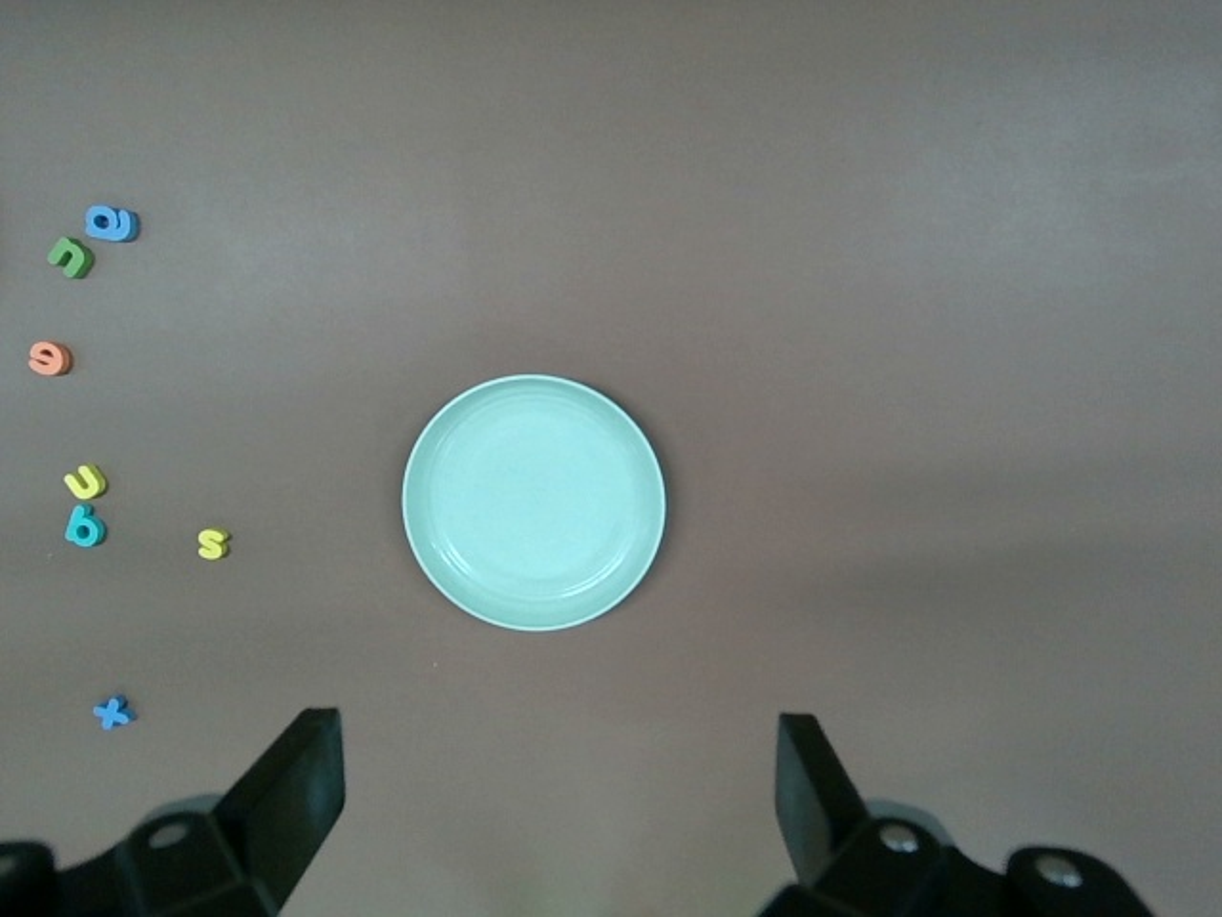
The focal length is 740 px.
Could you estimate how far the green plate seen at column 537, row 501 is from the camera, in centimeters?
57.7

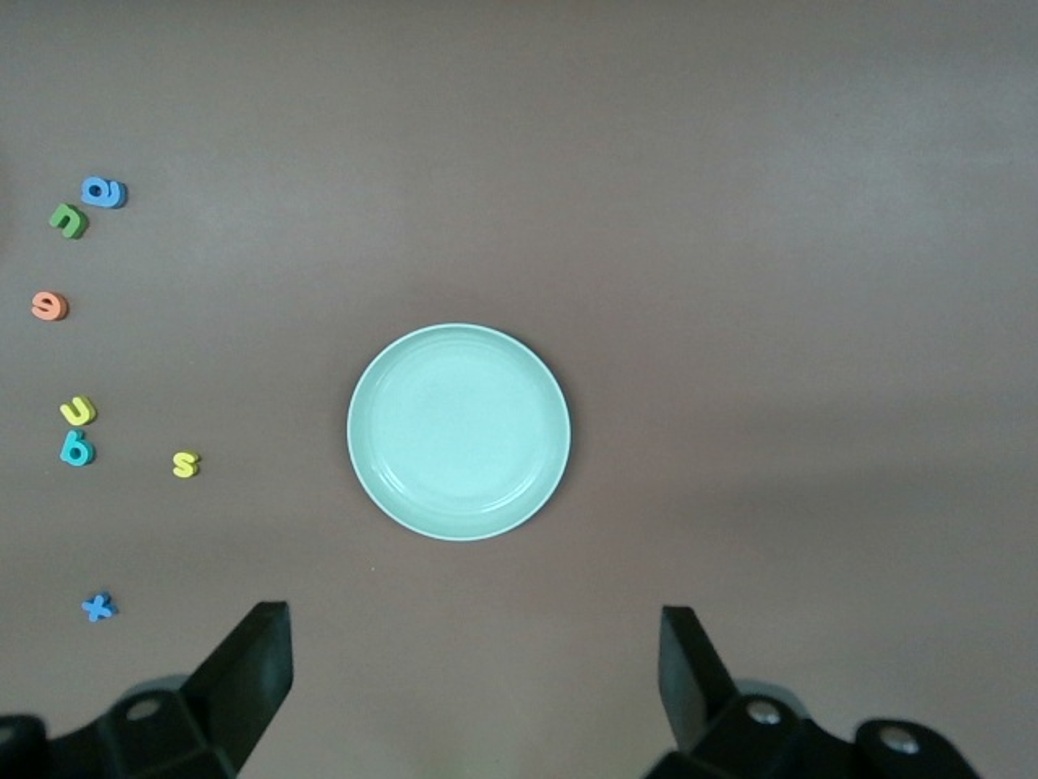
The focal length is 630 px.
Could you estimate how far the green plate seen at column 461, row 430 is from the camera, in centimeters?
57.8

